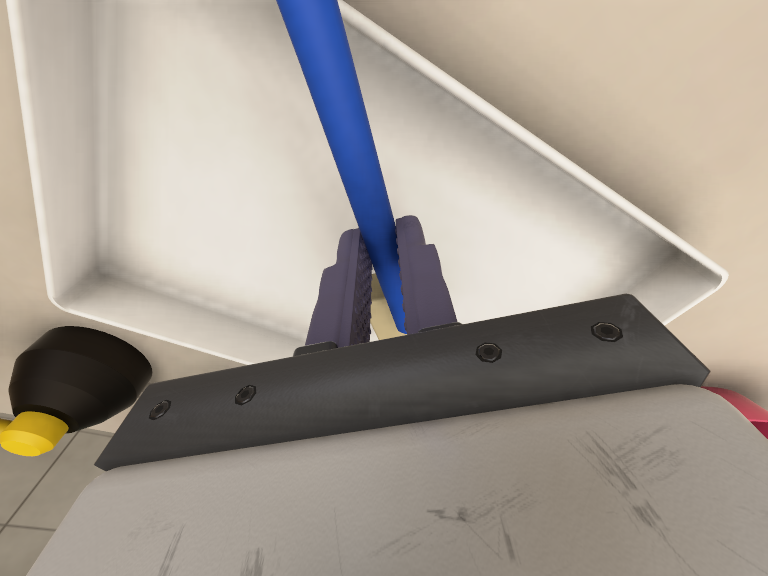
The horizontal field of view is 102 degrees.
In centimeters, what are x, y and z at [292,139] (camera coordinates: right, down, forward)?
(-5.7, -9.2, 19.3)

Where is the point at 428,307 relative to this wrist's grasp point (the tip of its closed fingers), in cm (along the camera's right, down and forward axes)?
(1.3, 2.8, -6.0)

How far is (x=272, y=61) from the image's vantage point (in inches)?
6.67

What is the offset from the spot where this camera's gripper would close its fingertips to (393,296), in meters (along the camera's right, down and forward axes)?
(0.005, 0.027, 0.011)

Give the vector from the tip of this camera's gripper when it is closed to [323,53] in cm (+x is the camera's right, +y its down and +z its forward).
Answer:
(-1.7, -4.3, -6.3)

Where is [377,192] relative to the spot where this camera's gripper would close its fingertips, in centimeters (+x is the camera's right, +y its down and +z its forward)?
(-0.2, -1.4, -3.0)

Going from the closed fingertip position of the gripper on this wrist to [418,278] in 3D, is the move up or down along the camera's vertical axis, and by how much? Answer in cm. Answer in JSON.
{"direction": "down", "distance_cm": 2.0}

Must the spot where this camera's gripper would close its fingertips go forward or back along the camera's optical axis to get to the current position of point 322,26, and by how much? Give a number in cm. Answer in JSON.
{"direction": "back", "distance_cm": 6.7}

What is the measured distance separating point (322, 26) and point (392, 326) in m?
0.146

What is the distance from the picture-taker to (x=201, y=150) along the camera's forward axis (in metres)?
0.197

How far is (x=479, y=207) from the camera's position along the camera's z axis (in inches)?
8.75

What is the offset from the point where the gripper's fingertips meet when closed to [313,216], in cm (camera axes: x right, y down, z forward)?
(-5.0, -2.9, 7.4)

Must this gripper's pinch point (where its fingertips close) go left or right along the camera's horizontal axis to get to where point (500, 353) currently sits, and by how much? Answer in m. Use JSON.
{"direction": "right", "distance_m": 0.022}

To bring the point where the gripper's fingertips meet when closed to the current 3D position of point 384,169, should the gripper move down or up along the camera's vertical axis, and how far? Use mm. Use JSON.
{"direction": "up", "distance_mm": 55}

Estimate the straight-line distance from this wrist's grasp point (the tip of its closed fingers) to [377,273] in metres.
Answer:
0.016

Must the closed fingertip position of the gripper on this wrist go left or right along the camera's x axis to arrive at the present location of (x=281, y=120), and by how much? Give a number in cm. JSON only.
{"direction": "left", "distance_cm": 6.1}

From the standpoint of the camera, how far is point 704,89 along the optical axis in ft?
0.605

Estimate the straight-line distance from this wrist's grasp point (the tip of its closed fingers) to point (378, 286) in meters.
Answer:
0.036
